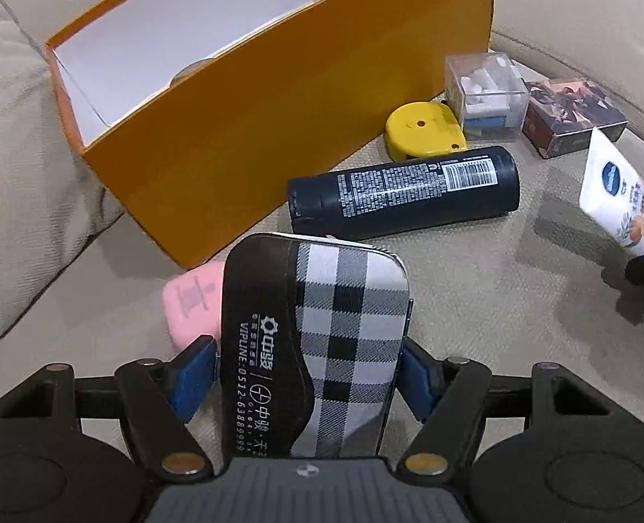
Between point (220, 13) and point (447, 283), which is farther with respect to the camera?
point (220, 13)

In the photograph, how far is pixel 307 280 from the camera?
0.109 meters

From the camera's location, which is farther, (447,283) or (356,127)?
(356,127)

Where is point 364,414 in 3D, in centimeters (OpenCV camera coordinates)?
(1.2, 4.2, 10.9)

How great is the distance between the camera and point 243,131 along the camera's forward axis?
0.645 feet

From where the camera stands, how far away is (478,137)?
239 millimetres

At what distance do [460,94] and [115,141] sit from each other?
186 mm

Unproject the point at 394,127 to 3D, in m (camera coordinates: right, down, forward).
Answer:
(0.044, -0.081, 0.237)

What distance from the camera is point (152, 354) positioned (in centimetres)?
23.1

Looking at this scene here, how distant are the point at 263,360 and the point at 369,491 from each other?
0.190ft

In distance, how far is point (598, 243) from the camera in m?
0.196

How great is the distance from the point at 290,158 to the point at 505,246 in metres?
0.131

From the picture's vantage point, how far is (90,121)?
27.5 cm

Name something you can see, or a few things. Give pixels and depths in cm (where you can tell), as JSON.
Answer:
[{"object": "tube", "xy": [618, 196], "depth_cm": 15.4}, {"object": "orange box", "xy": [283, 113], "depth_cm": 20.4}, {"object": "black-and-white plaid glasses case", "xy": [344, 318]}]

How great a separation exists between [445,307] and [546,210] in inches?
3.38

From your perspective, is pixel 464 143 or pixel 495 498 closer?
pixel 495 498

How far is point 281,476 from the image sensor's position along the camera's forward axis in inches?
2.29

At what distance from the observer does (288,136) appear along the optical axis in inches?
8.55
